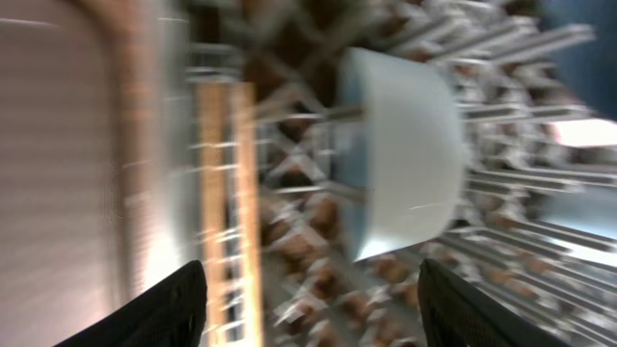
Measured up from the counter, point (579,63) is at 6.5 centimetres.
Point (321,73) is 0.0 centimetres above the counter.
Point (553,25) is 5.5 centimetres above the counter.
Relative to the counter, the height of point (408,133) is 11.8 centimetres.
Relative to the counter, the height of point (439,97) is 11.3 centimetres.
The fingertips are 15.1 centimetres off the counter.
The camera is 23.8 centimetres above the counter.
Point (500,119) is 0.0 centimetres above the counter.
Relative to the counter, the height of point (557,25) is 5.7 centimetres.
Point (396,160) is 11.9 centimetres above the counter.
